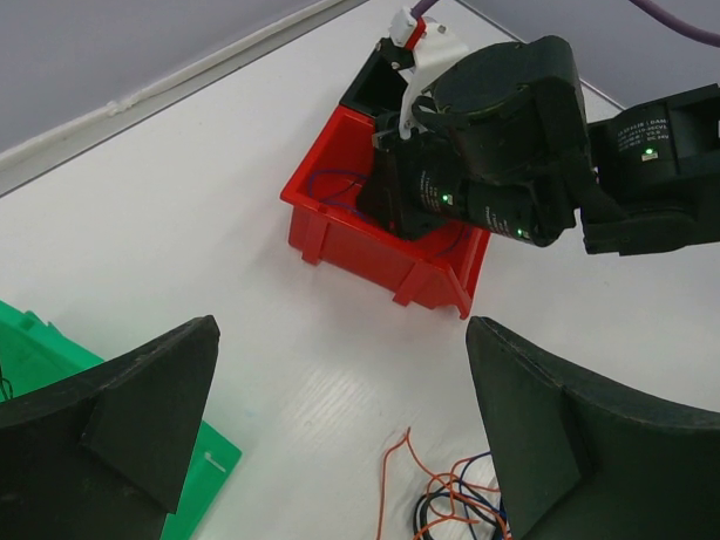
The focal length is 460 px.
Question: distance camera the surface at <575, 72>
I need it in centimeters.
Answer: It's 22.6 centimeters away.

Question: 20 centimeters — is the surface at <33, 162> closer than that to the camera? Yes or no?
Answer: no

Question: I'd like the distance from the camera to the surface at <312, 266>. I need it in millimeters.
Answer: Somewhere near 413 millimeters.

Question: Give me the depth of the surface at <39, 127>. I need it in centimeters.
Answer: That's 42.2 centimeters.

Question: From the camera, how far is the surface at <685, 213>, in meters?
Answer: The surface at <685, 213> sits about 0.233 meters away.

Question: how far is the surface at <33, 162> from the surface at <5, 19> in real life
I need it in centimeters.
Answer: Best guess: 11.8 centimeters.

